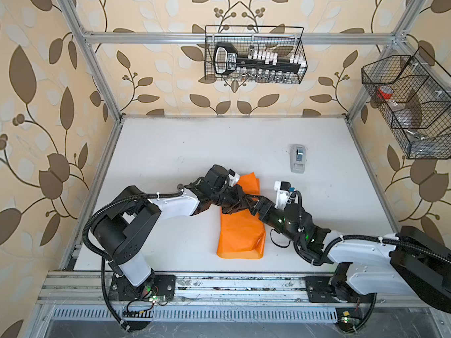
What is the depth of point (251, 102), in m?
1.198
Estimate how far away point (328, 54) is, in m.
0.985
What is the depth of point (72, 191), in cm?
89.5
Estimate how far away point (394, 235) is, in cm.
49.2
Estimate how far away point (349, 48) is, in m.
0.976
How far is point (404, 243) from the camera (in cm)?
48.2
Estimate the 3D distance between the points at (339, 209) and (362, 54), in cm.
63.1
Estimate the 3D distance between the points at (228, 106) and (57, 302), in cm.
97.7
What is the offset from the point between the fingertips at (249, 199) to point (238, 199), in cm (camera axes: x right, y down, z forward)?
-4.0, -1.5, -6.4
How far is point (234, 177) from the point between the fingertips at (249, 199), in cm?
9.2
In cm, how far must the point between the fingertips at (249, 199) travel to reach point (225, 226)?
12.0
